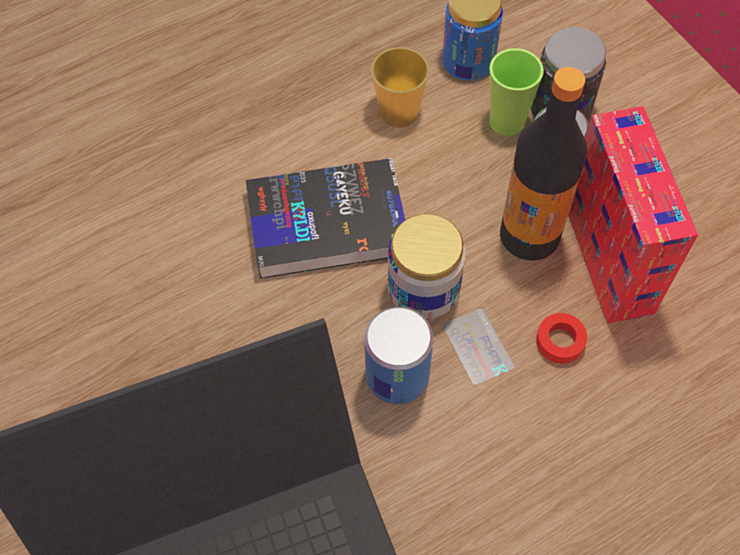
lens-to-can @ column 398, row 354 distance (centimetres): 104.9
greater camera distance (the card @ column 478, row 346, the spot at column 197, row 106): spot at column 197, row 106
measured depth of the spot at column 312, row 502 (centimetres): 107.5
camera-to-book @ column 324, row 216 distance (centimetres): 122.5
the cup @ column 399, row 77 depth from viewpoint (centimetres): 131.5
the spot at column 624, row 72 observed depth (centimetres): 136.2
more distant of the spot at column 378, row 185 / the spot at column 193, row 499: spot at column 378, row 185
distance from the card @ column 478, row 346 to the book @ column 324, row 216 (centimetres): 24.8
